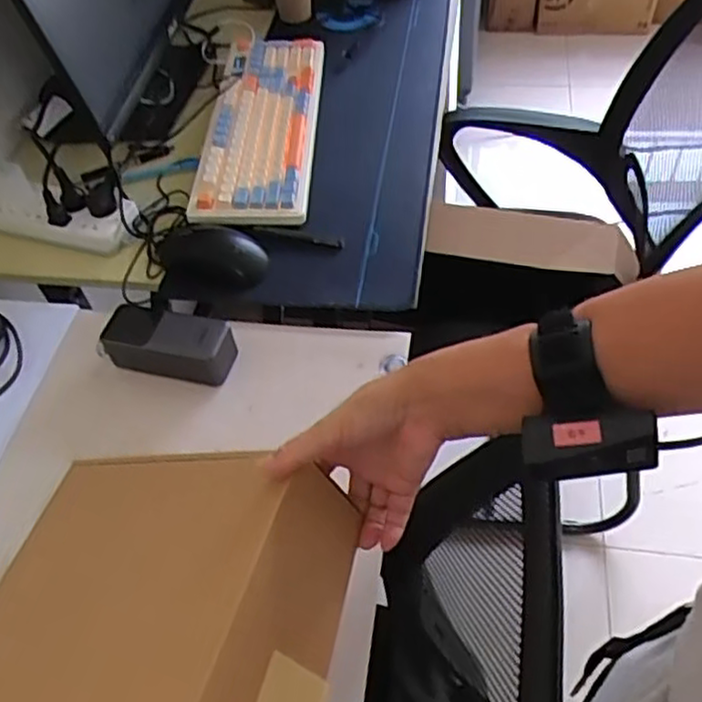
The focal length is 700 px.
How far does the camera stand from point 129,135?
1.00 m

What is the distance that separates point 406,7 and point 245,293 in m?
0.72

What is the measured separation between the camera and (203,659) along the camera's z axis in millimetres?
383

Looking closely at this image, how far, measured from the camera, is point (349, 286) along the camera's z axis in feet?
2.52

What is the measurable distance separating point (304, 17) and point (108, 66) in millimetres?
470

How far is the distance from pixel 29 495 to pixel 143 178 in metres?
0.47

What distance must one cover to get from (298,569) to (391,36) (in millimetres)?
980

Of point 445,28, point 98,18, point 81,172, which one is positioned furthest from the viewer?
point 445,28

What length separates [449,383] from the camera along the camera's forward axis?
0.43 meters

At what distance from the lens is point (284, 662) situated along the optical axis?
1.341 ft

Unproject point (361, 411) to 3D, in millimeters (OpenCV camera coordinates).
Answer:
(7, 38, 437)

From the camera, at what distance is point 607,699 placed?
1.263 ft

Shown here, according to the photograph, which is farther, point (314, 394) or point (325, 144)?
point (325, 144)

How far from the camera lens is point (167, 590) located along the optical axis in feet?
1.42

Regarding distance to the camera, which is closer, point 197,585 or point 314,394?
point 197,585

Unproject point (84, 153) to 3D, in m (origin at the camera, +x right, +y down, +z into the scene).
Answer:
(-0.349, -0.258, 0.917)

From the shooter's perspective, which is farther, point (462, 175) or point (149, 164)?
point (462, 175)

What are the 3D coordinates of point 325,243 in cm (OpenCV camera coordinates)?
(-3.0, -12.8, 83.6)

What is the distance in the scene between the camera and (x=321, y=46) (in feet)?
3.62

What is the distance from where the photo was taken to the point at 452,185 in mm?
1327

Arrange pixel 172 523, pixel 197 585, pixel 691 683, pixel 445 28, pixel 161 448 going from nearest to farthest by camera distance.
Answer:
pixel 691 683
pixel 197 585
pixel 172 523
pixel 161 448
pixel 445 28

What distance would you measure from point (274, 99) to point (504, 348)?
0.71m

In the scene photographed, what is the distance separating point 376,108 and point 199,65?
29.7 centimetres
